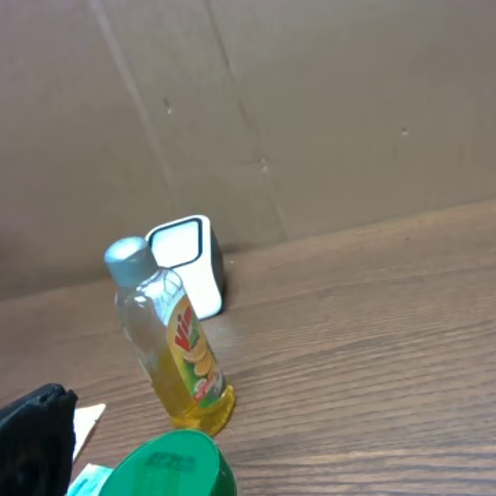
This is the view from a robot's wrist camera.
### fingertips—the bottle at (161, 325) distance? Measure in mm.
My estimate: 244mm.

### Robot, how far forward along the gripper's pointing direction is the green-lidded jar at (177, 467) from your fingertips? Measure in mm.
87mm or so.

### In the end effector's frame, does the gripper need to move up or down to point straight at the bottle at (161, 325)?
For pointing at the bottle at (161, 325), the required vertical shift in the gripper's frame is down.

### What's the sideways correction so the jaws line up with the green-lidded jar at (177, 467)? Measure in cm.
Roughly 6.8cm to the left for the green-lidded jar at (177, 467).

